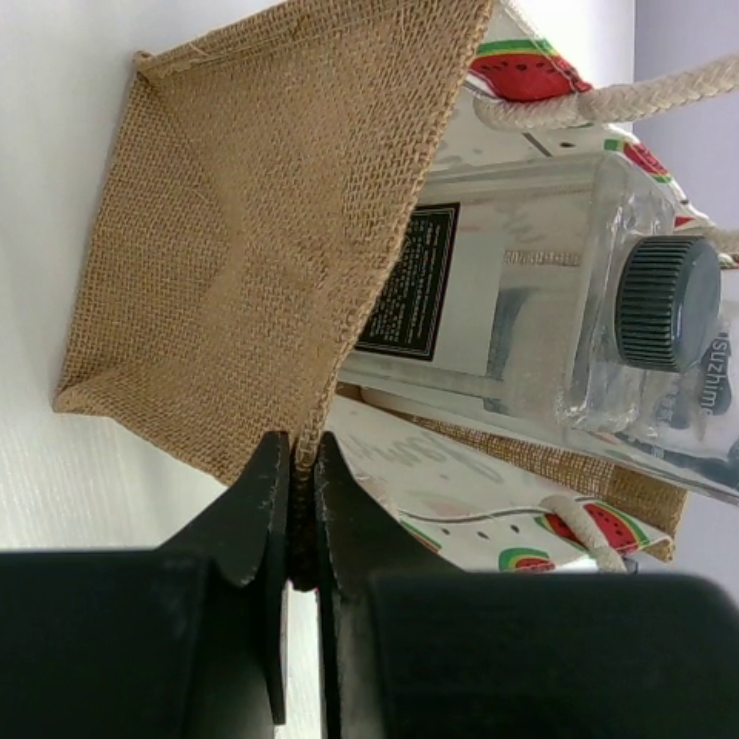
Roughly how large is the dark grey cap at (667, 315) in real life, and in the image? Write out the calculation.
Physical size ≈ 3.4 cm
Endpoints: (667, 236), (667, 370)
Apparent size = 370 − 236 = 134 px
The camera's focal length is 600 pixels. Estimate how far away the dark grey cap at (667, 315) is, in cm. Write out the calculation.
Distance from the camera = focal length × physical size / apparent size = 600 × 3.4 / 134 = 15.2 cm
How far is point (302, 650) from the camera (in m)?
0.34
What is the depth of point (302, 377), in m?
0.14
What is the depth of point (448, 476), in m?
0.23
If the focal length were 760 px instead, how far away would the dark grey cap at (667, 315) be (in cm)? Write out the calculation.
Distance from the camera = focal length × physical size / apparent size = 760 × 3.4 / 134 = 19.3 cm
